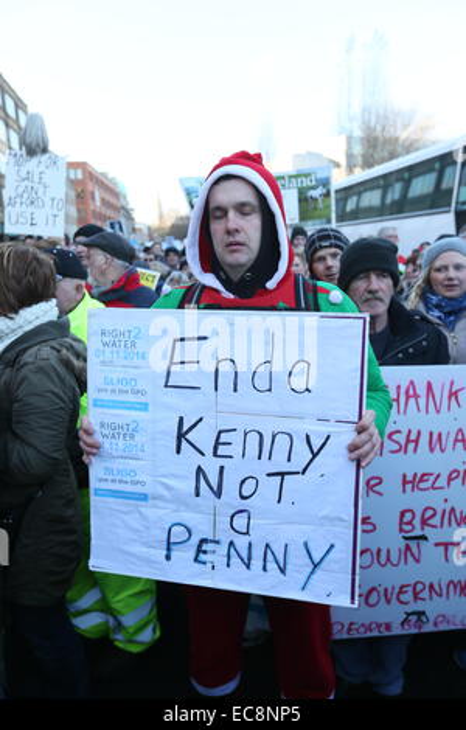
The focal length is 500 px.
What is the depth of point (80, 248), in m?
4.36
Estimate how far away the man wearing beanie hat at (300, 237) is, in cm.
580.9
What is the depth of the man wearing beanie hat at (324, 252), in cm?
318.0
